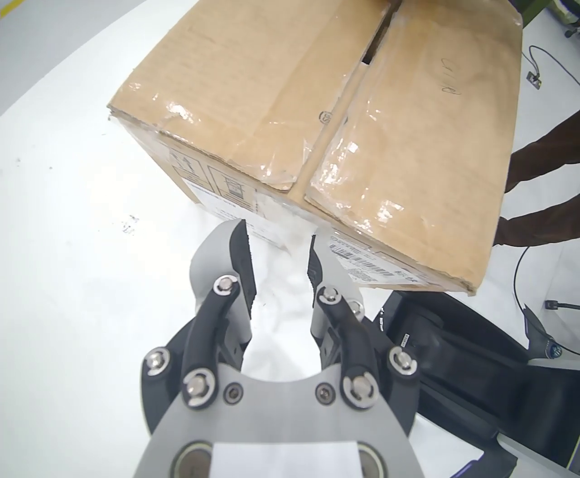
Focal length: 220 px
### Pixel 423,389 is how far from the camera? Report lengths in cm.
58.6 cm

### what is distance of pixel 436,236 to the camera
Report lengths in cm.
12.5 cm

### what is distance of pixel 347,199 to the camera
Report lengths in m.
0.123 m

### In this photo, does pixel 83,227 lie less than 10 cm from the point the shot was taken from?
no

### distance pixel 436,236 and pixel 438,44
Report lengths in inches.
5.9 in

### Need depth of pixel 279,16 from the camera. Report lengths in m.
0.139 m

